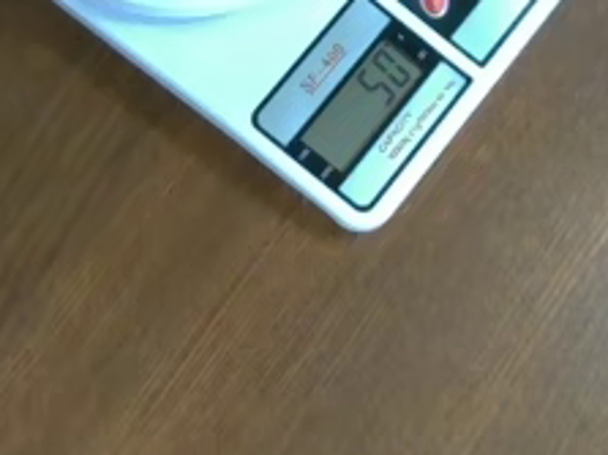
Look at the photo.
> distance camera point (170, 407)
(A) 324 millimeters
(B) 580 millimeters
(A)
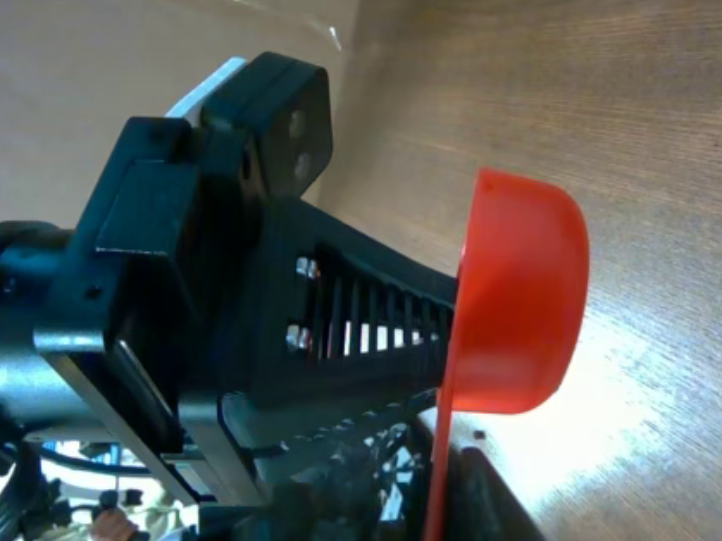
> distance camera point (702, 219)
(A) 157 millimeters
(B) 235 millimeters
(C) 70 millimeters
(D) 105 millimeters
(B)
